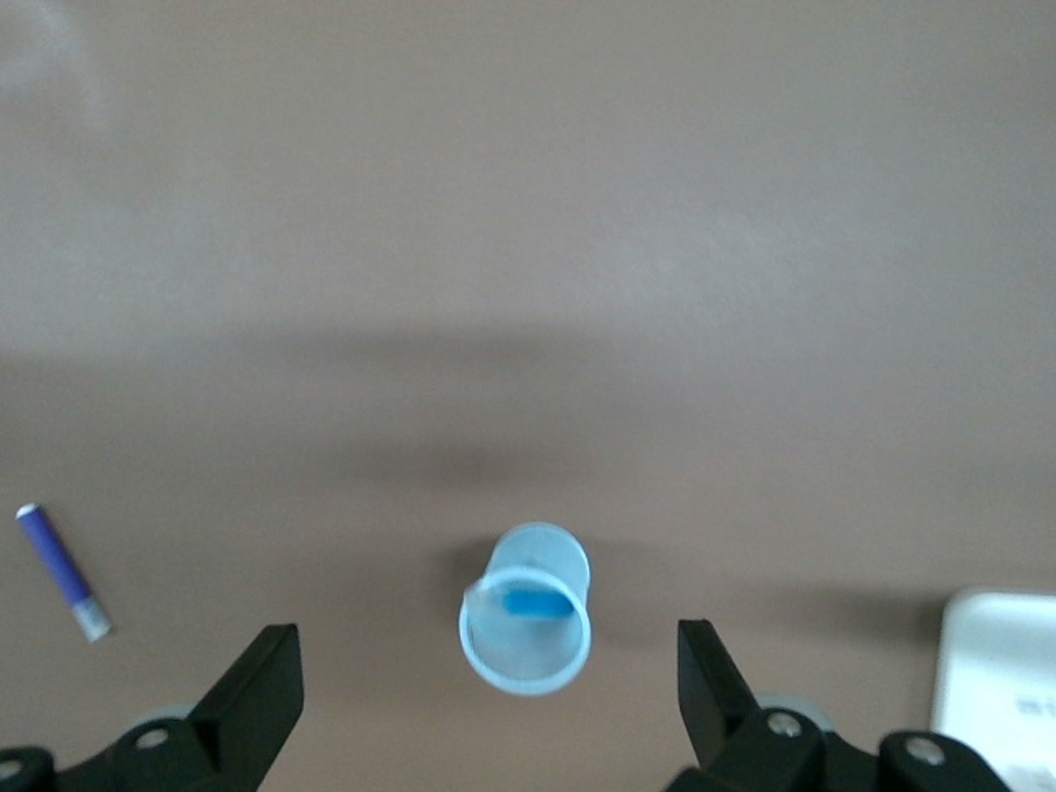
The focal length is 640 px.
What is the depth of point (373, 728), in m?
0.558
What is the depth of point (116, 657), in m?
0.576
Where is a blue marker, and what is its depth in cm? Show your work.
Position in the image: (30, 515)
Opposite edges: (25, 505), (102, 636)
Span in the image = sqrt((102 - 25)**2 + (636 - 505)**2) = 152 px
True span ~ 13.4 cm
Distance = focal length * true span / span in the image = 640 * 13.4 / 152 = 56.4 cm
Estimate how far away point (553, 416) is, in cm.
49.9
